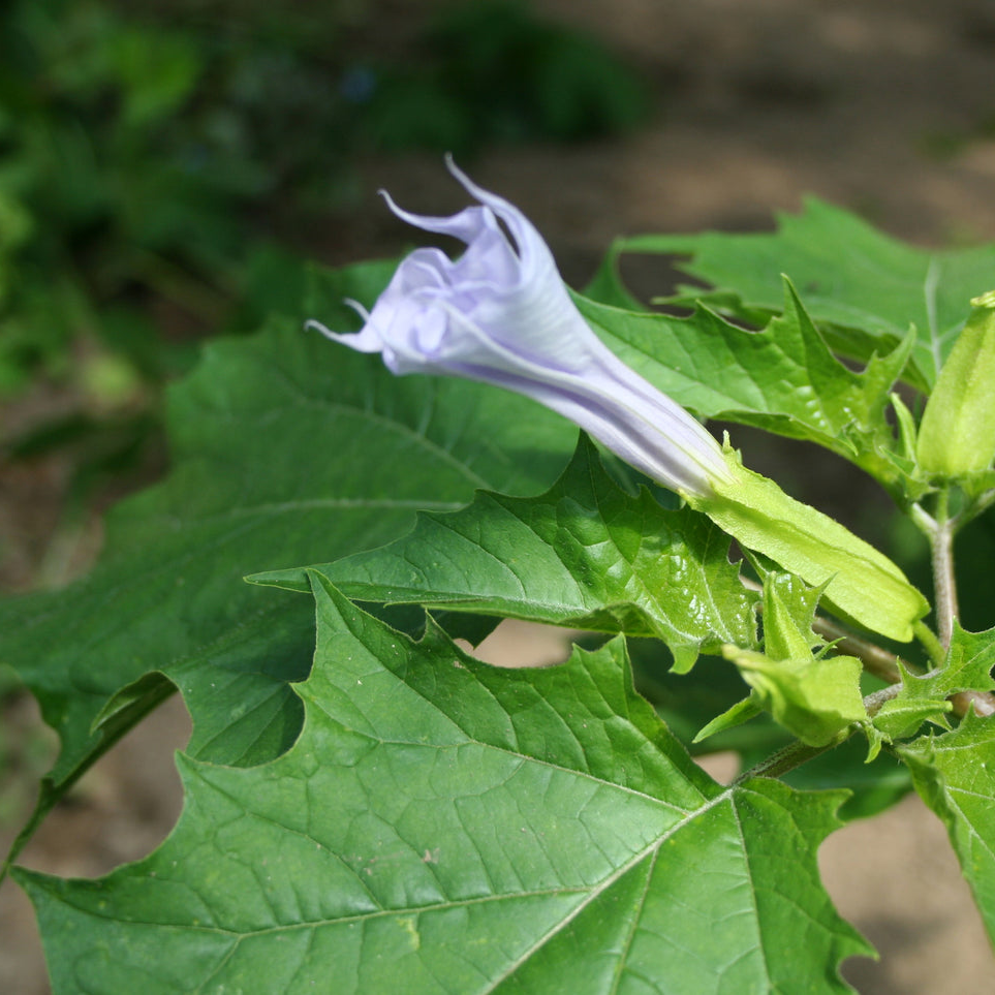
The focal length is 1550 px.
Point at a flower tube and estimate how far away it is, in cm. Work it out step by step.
Location: (603, 396)
Edges: (389, 204), (912, 620)
Size in pixels = sqrt((912 - 389)^2 + (620 - 204)^2) = 668 px
Physical size: about 8.7 cm
Distance = focal length * physical size / size in pixels = 1550 * 8.7 / 668 = 20.2 cm
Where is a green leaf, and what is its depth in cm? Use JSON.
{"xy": [922, 290], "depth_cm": 29.3}
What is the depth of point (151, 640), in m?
0.25
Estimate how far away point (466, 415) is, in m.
0.28
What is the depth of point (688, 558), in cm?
21.1
